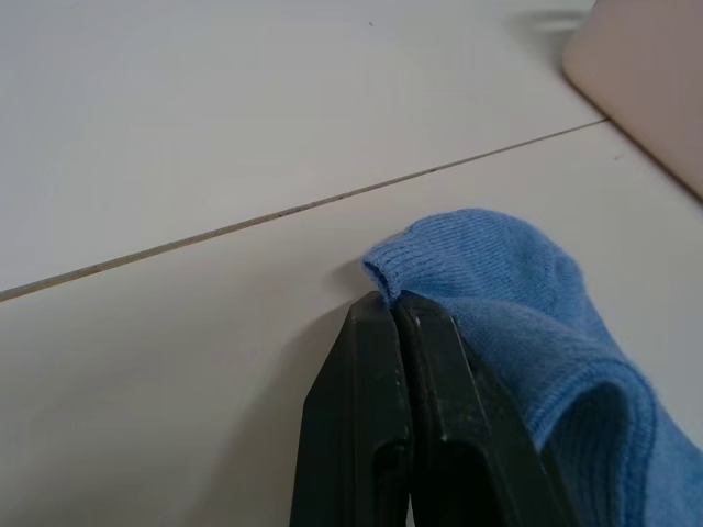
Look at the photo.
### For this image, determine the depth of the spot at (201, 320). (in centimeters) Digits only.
10.3

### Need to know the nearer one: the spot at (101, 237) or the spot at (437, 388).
spot at (437, 388)

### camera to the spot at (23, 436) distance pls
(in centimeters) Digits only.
7.9

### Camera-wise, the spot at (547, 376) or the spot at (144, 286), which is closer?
spot at (547, 376)

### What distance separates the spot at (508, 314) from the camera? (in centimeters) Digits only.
9.8

